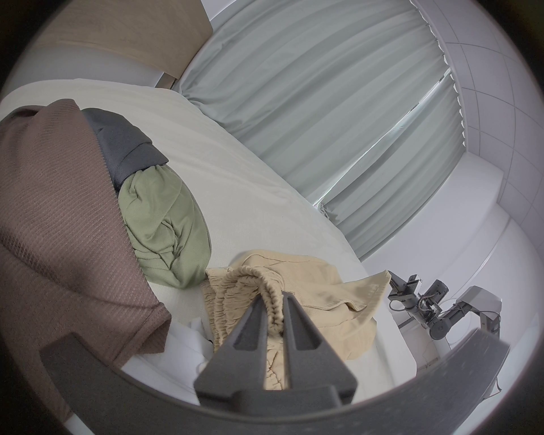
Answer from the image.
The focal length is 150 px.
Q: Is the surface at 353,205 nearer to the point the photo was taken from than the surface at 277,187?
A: no
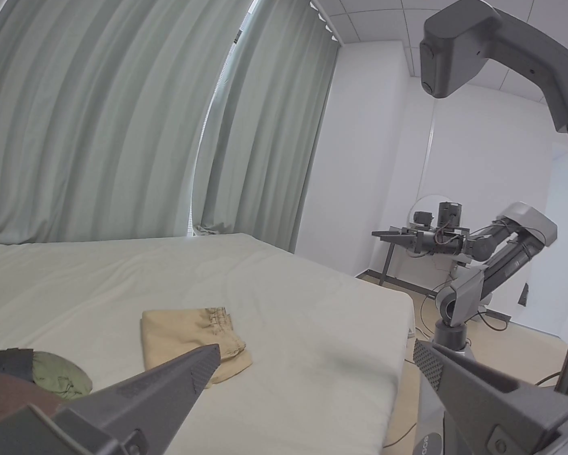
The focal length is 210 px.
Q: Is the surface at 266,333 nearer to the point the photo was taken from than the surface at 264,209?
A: yes
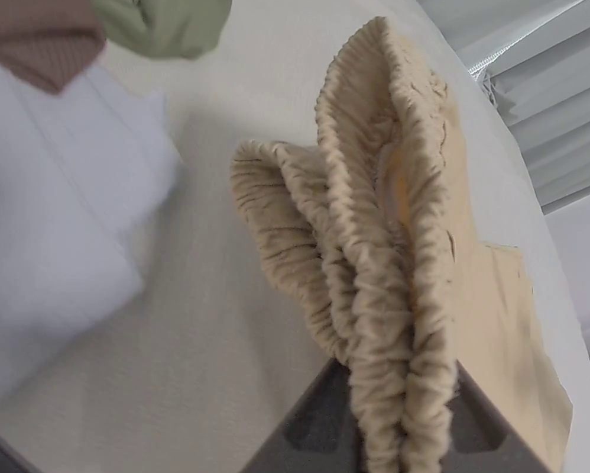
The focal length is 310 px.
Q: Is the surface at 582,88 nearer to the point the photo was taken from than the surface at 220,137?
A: no
